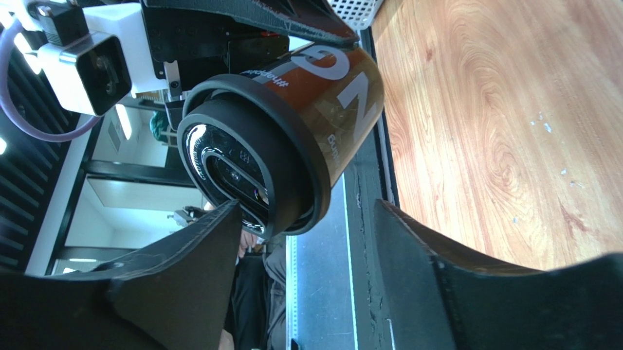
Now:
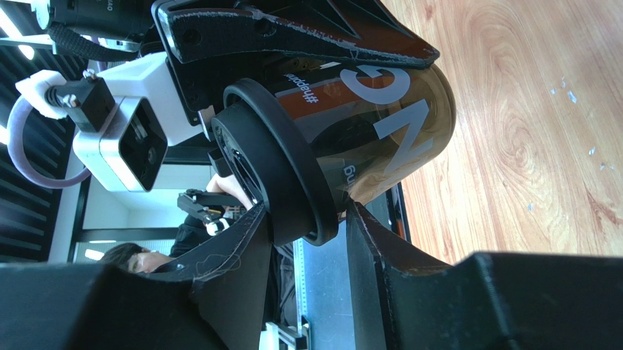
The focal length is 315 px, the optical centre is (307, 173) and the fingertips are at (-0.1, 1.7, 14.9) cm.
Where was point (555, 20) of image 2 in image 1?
[533, 67]
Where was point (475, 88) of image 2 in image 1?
[468, 119]
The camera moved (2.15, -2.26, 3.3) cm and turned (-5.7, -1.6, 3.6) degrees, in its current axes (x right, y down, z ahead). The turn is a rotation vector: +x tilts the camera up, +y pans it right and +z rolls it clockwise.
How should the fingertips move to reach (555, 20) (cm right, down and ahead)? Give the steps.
In image 1: (533, 67)
Lens distortion: small
Corrected for the turn = (533, 67) rotated by (5.7, 1.6, -3.6) degrees = (548, 13)
Shift in x = 548 - 555 = -7 px, too small to triangulate
Depth: about 21.4 cm
Right of the camera: about 17.0 cm
Down from the camera: about -10.6 cm
Offset = (right, down, depth) - fingertips = (17.0, -10.6, 21.4) - (-0.1, 1.7, 14.9) = (17.1, -12.3, 6.5) cm
Would the fingertips close on that exact spot? no
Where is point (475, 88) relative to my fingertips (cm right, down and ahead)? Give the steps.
In image 1: (468, 119)
Lens distortion: small
Corrected for the turn = (468, 119) rotated by (5.7, 1.6, -3.6) degrees = (478, 74)
Shift in y = 74 - 88 = -14 px
Pixels from centre = 74 - 173 = -99 px
Depth = (focal length * move down - pixels from centre * move ahead) / shift = (315 * (-2.26) - (-99) * 3.3) / (-14) = (-711.9 - (-326.7)) / (-14) = -385.2 / (-14) = 27.5 cm
Right of the camera: about 14.8 cm
Down from the camera: about -7.6 cm
Offset = (right, down, depth) - fingertips = (14.8, -7.6, 27.5) - (-0.1, 1.7, 14.9) = (14.9, -9.3, 12.6) cm
Would the fingertips close on that exact spot? no
